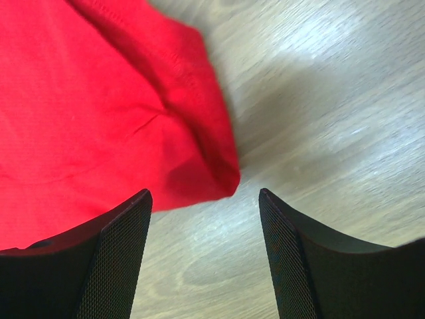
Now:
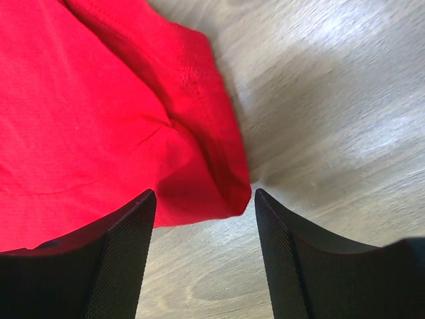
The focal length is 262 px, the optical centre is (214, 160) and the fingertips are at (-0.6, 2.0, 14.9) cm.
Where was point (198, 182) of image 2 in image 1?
[192, 167]
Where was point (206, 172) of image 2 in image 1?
[199, 158]
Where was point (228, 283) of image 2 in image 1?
[217, 267]
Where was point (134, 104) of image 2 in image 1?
[131, 94]
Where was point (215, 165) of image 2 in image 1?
[207, 151]
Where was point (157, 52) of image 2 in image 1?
[154, 46]
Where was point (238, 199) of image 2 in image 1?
[229, 183]
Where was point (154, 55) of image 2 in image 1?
[151, 48]
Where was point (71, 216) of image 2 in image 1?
[65, 206]
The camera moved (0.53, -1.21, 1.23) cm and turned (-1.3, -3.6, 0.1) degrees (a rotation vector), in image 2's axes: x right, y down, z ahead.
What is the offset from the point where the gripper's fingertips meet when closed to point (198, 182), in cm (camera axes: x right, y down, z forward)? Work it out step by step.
Same point in image 1: (192, 167)
Lens distortion: small
With the camera's turn undone = (192, 167) rotated by (1.3, 3.6, -0.1) degrees = (209, 161)
Parallax in y = 161 - 182 = -21 px
Pixels from centre = 161 - 160 = 1 px
Depth = (focal length * move down - pixels from centre * move ahead) / parallax = (262 * (-1.21) - 1 * 1.23) / (-21) = (-317.02 - 1.23) / (-21) = -318.25 / (-21) = 15.2 cm
Right of the camera = (x - centre x) * depth / focal length = (198 - 214) * 15.2 / 262 = -0.9 cm
Down from the camera = (y - centre y) * depth / focal length = (182 - 160) * 15.2 / 262 = 1.3 cm
Offset = (right, down, depth) - fingertips = (-0.9, 1.3, 15.2) - (-0.6, 2.0, 14.9) = (-0.3, -0.7, 0.3) cm
Is that point where the fingertips would close? maybe
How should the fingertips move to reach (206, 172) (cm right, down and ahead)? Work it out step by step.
Same point in image 1: (199, 158)
Lens distortion: small
With the camera's turn undone = (199, 158) rotated by (1.3, 3.6, -0.1) degrees = (215, 152)
Parallax in y = 152 - 172 = -20 px
Pixels from centre = 152 - 160 = -8 px
Depth = (focal length * move down - pixels from centre * move ahead) / parallax = (262 * (-1.21) - (-8) * 1.23) / (-20) = (-317.02 - (-9.84)) / (-20) = -307.18 / (-20) = 15.4 cm
Right of the camera = (x - centre x) * depth / focal length = (206 - 214) * 15.4 / 262 = -0.5 cm
Down from the camera = (y - centre y) * depth / focal length = (172 - 160) * 15.4 / 262 = 0.7 cm
Offset = (right, down, depth) - fingertips = (-0.5, 0.7, 15.4) - (-0.6, 2.0, 14.9) = (0.1, -1.3, 0.5) cm
Is that point where the fingertips would close? maybe
